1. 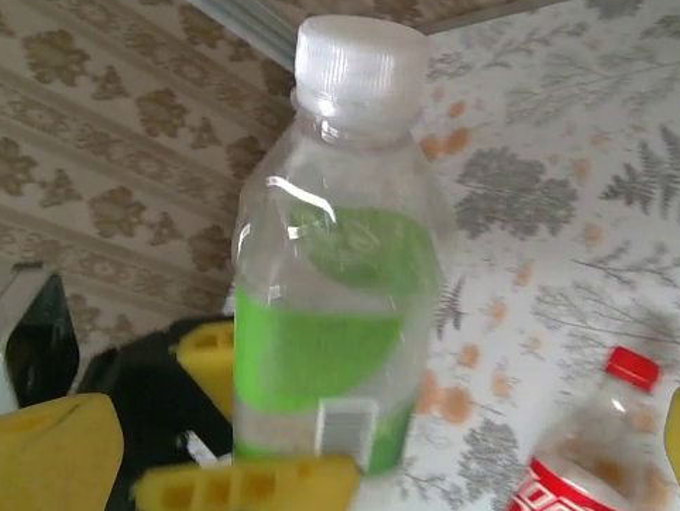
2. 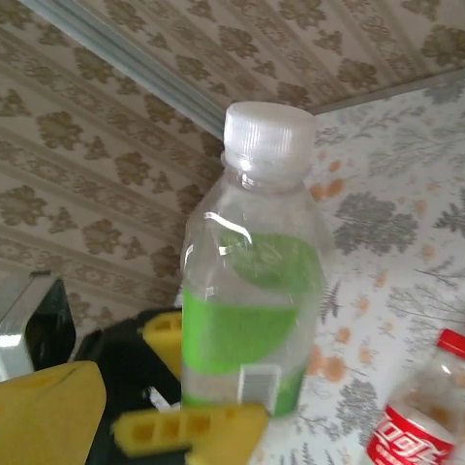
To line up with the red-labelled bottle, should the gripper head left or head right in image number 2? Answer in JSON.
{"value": "right"}

